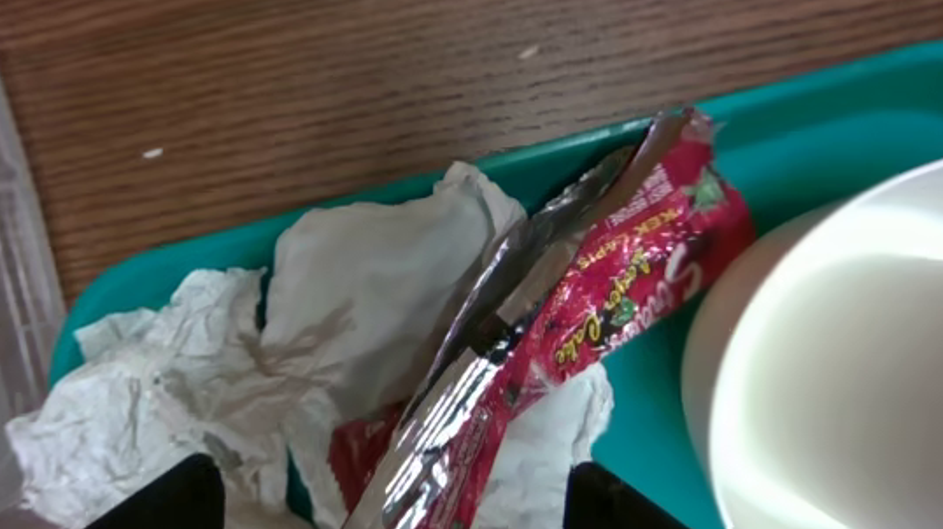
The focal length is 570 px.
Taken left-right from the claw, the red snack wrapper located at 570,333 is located 1.7 inches to the right.
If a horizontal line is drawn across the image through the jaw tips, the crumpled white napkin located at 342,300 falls above it.
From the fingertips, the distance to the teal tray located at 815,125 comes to 6.1 inches.
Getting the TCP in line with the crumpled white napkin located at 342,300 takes 0.5 inches to the left and 0.1 inches up.
